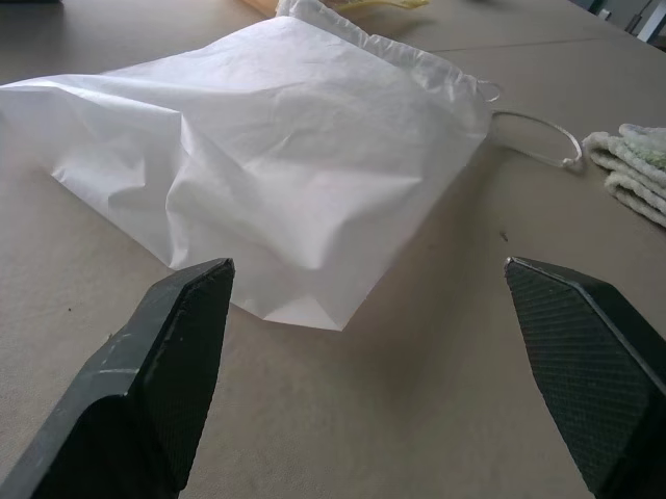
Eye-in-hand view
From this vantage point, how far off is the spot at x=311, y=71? 7.4 inches
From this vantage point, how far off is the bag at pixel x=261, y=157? 5.9 inches
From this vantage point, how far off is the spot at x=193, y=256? 5.7 inches
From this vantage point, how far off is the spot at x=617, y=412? 2.5 inches
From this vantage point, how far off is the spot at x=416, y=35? 14.1 inches
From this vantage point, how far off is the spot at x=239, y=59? 7.7 inches
